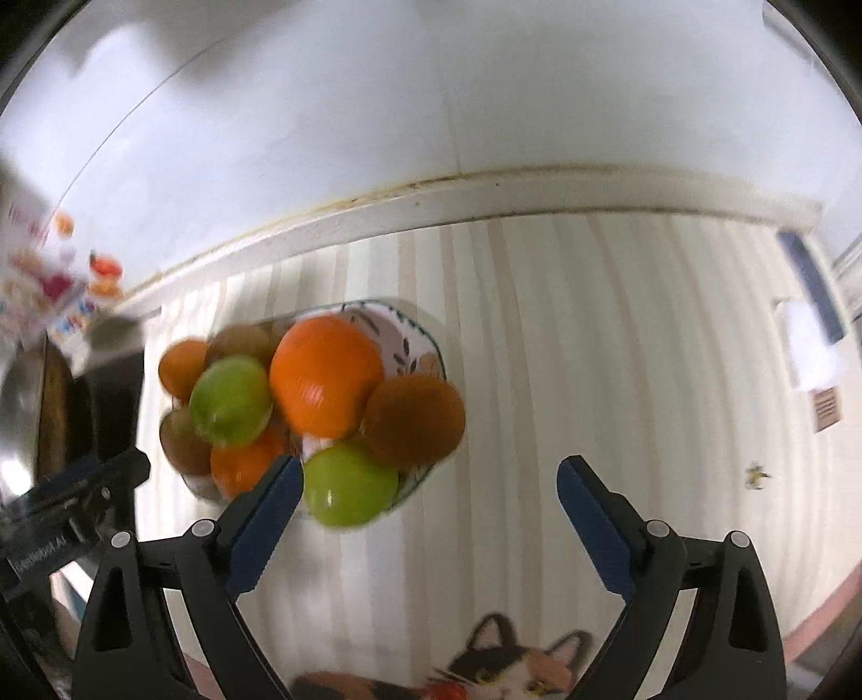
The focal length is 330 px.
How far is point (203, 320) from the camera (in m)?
0.321
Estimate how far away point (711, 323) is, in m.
0.209
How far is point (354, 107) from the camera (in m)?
0.175
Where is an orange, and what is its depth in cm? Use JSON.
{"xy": [324, 370], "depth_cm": 17.7}
